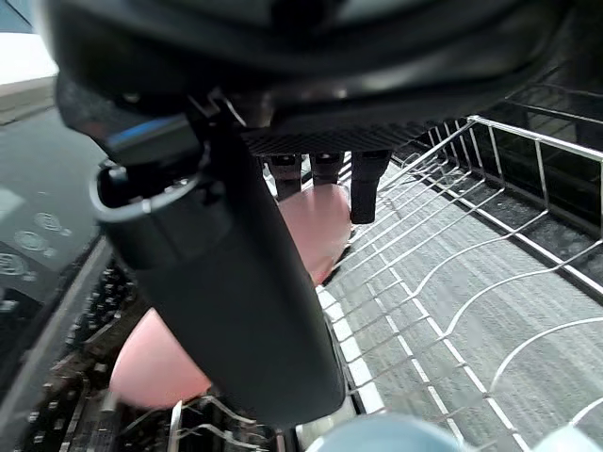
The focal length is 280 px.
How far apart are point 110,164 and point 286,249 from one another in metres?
0.036

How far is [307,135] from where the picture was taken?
0.218ft

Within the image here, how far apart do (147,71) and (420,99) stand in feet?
0.139

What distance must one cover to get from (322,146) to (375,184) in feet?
0.220

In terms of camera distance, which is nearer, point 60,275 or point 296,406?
point 296,406

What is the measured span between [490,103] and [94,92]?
2.65 inches

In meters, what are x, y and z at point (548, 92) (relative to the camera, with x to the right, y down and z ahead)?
(0.164, -0.093, 0.188)

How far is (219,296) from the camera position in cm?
5.3

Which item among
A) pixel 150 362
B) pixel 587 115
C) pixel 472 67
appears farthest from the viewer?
pixel 587 115

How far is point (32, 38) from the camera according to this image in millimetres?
320

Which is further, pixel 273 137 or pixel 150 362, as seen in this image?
pixel 150 362

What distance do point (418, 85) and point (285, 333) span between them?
0.179 ft

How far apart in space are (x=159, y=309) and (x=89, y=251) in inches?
8.54

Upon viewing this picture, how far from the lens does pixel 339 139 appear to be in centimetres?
6.9

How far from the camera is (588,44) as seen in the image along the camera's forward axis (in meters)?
0.157

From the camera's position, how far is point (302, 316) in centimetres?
6.4

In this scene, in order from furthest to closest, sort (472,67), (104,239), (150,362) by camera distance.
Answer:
(104,239) → (150,362) → (472,67)

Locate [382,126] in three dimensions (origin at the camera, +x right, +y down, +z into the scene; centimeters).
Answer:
(1.6, -2.2, 6.0)

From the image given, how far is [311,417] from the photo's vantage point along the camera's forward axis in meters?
0.080

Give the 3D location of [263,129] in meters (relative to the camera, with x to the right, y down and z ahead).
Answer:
(-0.008, -0.020, 0.055)

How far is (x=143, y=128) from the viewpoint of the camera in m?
0.045

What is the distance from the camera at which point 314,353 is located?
0.071m

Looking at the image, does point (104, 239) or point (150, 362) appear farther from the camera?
point (104, 239)
